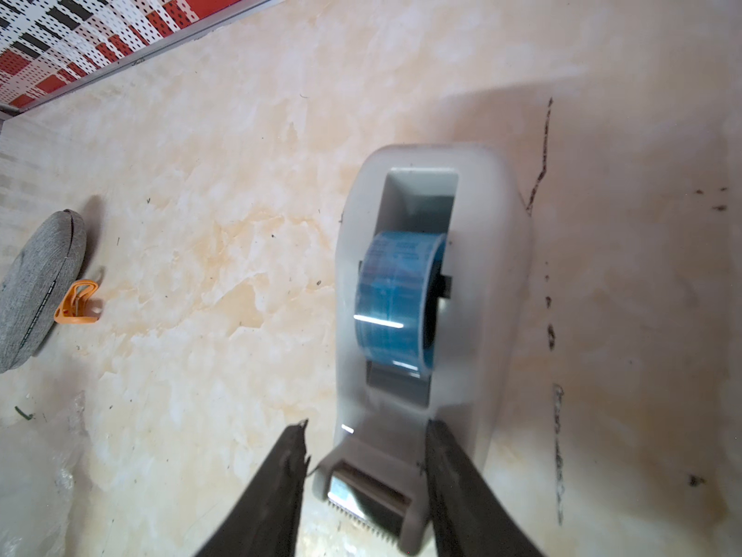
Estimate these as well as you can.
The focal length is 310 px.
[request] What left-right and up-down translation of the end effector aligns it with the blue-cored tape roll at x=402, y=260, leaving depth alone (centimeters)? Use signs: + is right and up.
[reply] (1.1, 5.3)
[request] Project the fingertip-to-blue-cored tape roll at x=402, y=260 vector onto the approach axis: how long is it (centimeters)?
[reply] 1.5
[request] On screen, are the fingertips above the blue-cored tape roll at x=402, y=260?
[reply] no
